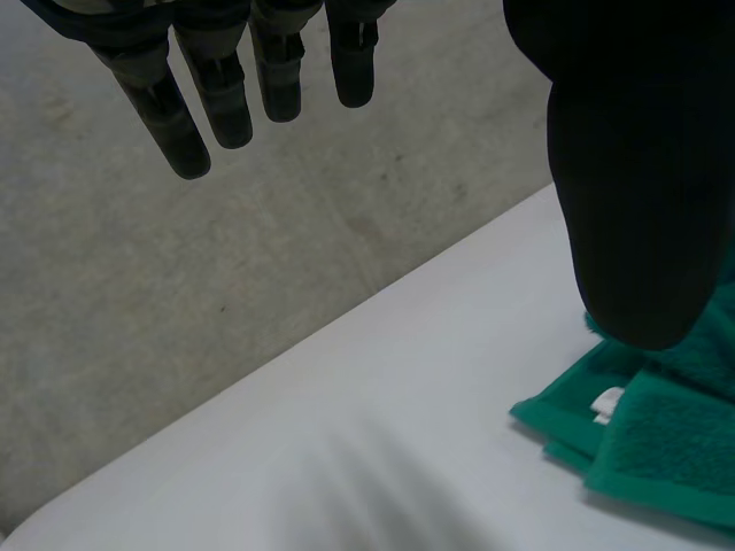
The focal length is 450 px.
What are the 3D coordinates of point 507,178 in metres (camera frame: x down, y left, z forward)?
(-0.177, -0.242, 0.788)

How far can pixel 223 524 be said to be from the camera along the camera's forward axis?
1.159 ft

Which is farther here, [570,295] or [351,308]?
[351,308]

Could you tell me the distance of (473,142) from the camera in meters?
0.76

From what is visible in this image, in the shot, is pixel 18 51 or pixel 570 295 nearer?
pixel 570 295

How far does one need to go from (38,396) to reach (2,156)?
29.3 cm

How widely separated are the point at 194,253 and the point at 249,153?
0.518 feet

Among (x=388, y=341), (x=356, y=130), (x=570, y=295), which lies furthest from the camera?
(x=356, y=130)

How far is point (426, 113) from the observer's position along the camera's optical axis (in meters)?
0.72

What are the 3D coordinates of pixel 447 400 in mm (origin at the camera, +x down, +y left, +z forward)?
(95, -62, 354)

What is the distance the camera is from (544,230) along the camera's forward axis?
59.4 cm

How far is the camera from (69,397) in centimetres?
56.8

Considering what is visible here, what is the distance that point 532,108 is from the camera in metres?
0.80

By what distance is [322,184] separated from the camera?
0.67 m

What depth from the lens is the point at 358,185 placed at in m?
0.69

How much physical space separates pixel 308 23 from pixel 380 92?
141 mm

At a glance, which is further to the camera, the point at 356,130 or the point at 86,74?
the point at 356,130

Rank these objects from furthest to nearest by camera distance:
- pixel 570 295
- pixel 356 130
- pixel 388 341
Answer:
1. pixel 356 130
2. pixel 388 341
3. pixel 570 295

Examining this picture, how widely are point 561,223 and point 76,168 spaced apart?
24.30 inches

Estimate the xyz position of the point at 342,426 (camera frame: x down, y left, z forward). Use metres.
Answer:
(0.130, 0.023, 0.399)

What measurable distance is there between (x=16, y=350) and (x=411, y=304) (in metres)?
0.49

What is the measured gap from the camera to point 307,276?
67.0 centimetres

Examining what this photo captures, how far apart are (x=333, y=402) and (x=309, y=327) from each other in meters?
0.24
